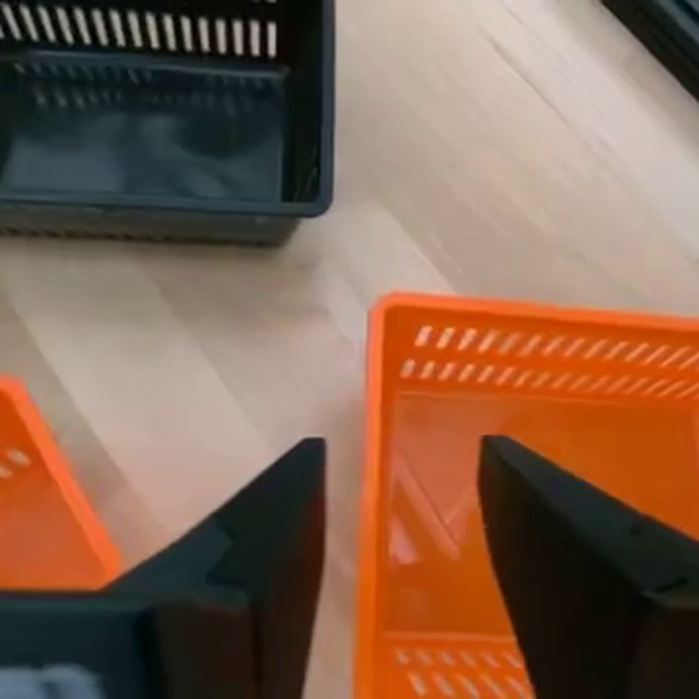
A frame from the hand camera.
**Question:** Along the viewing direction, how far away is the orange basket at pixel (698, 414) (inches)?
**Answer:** 9.1 inches.

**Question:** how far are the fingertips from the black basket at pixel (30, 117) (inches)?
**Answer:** 8.4 inches.

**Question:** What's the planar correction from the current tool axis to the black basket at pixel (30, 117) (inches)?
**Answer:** Left 5.1 inches, up 2.2 inches.

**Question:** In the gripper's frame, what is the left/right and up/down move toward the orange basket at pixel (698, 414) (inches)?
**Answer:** Right 4.8 inches, down 1.8 inches.

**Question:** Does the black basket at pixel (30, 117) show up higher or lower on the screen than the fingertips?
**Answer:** Higher.

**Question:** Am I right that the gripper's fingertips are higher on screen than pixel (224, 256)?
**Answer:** No.

